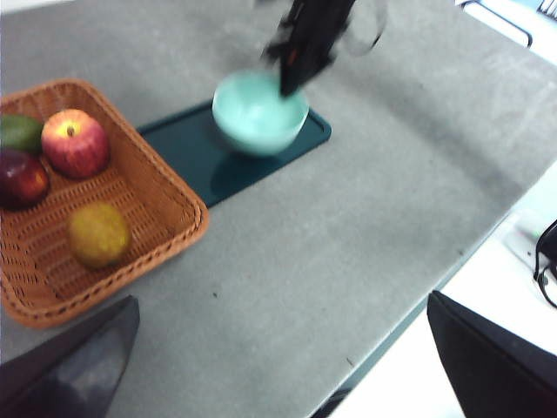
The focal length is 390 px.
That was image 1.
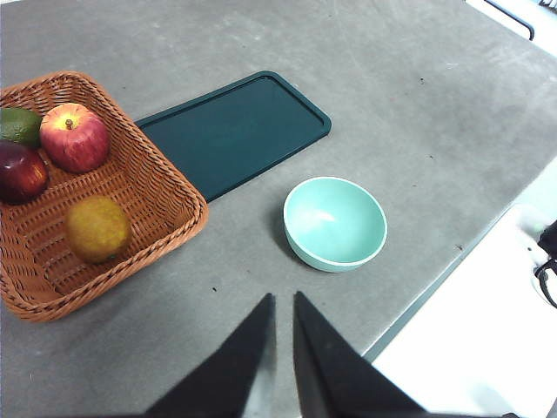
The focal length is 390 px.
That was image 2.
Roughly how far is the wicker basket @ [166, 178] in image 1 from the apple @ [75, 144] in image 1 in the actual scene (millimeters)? 104
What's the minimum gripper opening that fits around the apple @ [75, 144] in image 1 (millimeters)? 67
